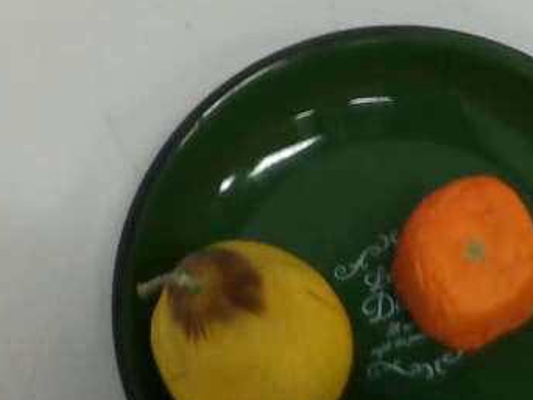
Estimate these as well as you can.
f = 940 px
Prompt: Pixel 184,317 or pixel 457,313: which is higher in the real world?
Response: It's pixel 184,317.

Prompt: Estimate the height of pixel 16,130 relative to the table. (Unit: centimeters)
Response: It's 0.0 cm up.

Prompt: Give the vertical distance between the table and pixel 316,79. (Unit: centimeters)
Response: Its height is 2.1 cm.

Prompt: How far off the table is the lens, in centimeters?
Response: It's 38.9 cm up.

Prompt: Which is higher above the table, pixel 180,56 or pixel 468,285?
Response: It's pixel 468,285.

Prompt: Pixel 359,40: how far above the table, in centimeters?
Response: It's 2.8 cm up.

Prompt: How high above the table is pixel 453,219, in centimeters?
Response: It's 5.0 cm up.

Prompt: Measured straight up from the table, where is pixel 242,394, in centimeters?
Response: It's 6.2 cm up.

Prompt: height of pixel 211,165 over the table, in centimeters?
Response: It's 1.7 cm up.

